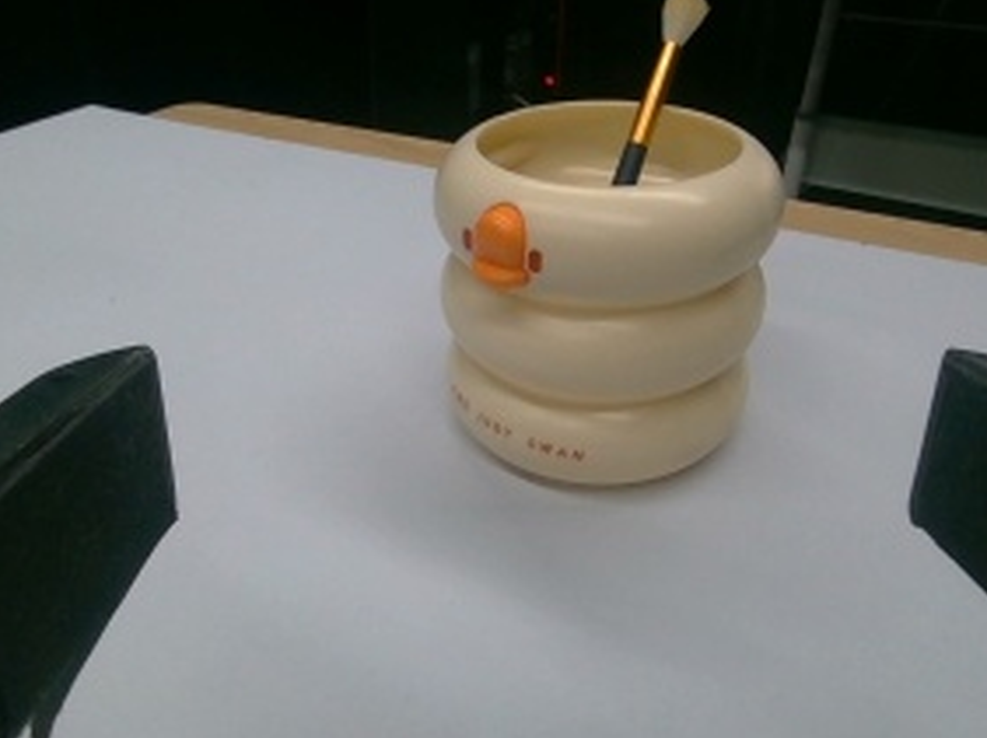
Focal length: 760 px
Question: What would you say the width of the cup at [607, 292] is?
Answer: Width-wise, the cup at [607, 292] comes in at 96 mm.

Question: Compare the depth of the brush at [684, 15] and the cup at [607, 292]. Which is farther?
Answer: Seen from the camera, of the brush at [684, 15] and the cup at [607, 292] the further one is the brush.

